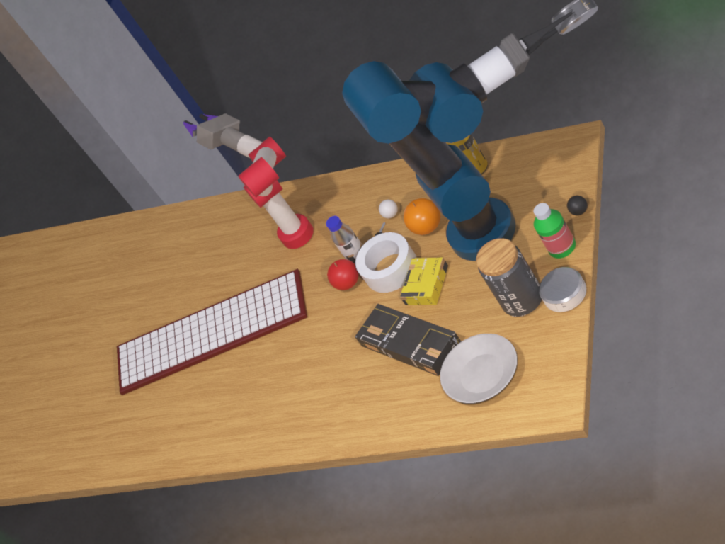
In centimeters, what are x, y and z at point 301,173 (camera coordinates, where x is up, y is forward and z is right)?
(27.8, 483.4, -17.4)

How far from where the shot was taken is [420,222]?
3412 millimetres

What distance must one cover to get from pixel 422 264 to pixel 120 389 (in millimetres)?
696

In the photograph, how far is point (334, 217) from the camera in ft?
11.209

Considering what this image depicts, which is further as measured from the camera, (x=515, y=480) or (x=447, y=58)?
(x=447, y=58)

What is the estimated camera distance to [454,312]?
10.851 ft

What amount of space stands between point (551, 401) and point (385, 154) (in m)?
1.764

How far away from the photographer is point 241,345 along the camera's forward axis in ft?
11.459

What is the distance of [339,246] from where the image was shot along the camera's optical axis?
11.277ft

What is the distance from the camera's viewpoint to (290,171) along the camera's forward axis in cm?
485.8

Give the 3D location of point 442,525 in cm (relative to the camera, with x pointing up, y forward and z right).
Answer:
(-58.5, 392.5, 18.4)

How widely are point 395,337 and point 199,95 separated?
2.144 metres

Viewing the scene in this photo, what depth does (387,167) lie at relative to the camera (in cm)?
362.4

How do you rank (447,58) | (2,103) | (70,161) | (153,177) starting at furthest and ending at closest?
(2,103) → (70,161) → (447,58) → (153,177)

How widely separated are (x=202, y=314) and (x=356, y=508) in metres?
0.750

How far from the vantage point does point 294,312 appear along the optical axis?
3465 millimetres

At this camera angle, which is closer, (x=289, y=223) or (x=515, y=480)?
(x=289, y=223)
